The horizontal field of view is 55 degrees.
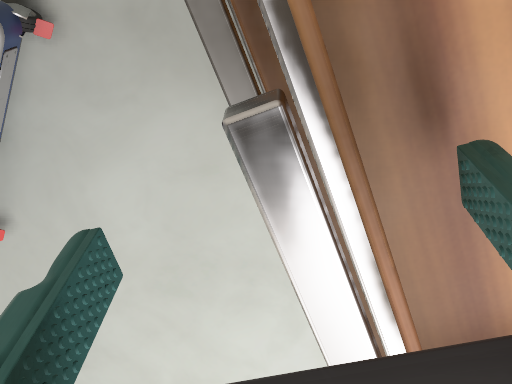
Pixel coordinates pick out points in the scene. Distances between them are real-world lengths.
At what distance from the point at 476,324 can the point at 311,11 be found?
0.157 metres

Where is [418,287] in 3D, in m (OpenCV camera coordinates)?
(0.066, 0.039, 0.197)

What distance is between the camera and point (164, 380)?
1392 millimetres

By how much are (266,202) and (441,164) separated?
0.073 m

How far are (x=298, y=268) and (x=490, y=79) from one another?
3.47 inches

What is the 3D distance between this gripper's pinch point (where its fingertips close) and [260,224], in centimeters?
100.3

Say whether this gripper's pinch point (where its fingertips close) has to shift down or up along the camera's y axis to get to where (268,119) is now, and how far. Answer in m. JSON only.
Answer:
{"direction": "up", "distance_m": 0.026}

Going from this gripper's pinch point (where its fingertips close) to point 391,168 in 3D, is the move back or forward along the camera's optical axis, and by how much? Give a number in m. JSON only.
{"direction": "forward", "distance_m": 0.022}

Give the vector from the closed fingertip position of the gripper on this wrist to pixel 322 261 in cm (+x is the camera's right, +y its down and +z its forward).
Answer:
(1.4, 1.4, -0.5)

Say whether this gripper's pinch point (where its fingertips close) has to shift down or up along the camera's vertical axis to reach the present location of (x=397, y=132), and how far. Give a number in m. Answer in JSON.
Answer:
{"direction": "up", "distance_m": 0.028}

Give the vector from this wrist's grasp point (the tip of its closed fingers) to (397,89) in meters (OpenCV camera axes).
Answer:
(0.040, -0.041, 0.009)

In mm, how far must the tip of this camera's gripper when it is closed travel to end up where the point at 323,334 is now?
43

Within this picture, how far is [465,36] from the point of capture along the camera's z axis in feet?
0.503

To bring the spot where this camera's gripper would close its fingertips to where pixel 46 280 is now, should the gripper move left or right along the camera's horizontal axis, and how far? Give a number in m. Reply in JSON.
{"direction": "left", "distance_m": 0.063}

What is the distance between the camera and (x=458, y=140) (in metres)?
0.169

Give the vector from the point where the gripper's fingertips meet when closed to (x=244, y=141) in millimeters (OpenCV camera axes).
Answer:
(-10, -21, -21)

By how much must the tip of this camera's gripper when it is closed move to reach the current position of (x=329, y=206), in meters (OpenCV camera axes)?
(0.034, 0.001, 0.115)

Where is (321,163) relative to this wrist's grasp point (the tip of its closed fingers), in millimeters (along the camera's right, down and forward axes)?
(19, -18, 39)

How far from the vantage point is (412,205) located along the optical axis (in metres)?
0.181

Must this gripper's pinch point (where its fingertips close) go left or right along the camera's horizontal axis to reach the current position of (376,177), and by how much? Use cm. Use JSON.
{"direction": "right", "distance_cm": 3.7}
